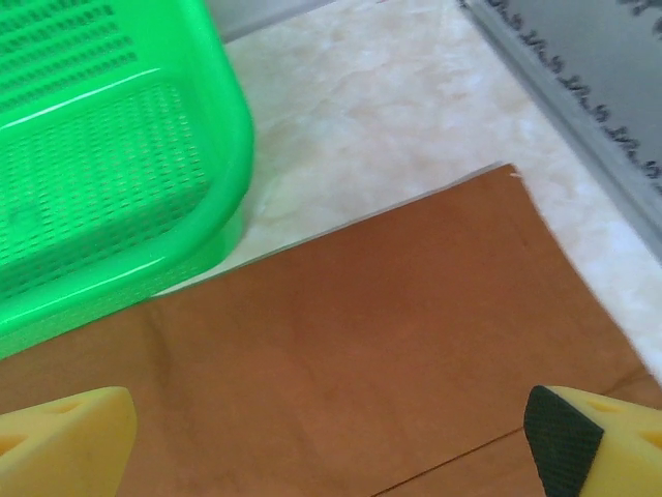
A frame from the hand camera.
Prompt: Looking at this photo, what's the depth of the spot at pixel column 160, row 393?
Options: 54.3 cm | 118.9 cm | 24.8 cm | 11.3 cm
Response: 24.8 cm

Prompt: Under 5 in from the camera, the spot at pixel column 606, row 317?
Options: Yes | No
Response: No

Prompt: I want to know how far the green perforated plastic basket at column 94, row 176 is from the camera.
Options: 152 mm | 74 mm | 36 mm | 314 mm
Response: 314 mm

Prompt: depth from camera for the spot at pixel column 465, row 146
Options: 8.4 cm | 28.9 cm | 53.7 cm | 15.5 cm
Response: 28.9 cm

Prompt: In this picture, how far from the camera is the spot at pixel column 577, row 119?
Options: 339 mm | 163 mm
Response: 339 mm

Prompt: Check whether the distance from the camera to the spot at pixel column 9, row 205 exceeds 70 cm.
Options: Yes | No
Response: No

